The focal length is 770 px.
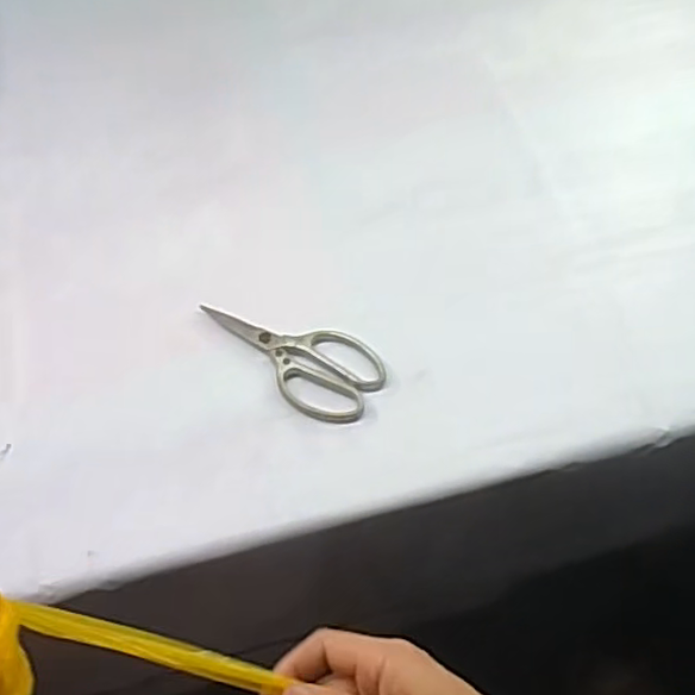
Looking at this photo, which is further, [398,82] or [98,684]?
[98,684]

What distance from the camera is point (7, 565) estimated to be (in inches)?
26.17

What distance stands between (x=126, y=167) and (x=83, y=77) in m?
0.21

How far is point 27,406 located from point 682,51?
34.59 inches

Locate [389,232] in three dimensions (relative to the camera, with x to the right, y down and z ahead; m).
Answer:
(0.046, -0.126, 0.891)

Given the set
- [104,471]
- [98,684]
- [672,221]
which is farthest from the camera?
[98,684]

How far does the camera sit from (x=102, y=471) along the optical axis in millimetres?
710

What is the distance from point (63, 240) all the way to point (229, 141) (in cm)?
25.0

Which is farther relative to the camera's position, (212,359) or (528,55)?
(528,55)

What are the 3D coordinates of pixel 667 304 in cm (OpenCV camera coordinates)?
(34.1, -4.3, 84.8)

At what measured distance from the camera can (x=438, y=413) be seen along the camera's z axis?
0.74 m

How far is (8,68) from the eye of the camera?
109.7 cm

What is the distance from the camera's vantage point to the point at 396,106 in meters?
1.01

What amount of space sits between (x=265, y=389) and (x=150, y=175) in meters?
0.36

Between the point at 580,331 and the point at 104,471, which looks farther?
the point at 580,331

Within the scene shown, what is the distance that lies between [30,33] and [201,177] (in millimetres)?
419

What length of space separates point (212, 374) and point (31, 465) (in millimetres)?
194

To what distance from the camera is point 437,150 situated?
0.96 m

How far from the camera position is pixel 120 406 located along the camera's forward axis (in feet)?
2.47

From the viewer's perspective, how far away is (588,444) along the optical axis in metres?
0.72

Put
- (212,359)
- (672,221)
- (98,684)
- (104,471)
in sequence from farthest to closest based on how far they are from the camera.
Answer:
(98,684) → (672,221) → (212,359) → (104,471)

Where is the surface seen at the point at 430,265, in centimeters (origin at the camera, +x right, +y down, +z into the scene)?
(8.9, -8.6, 85.9)

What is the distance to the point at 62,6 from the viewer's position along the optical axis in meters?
1.19
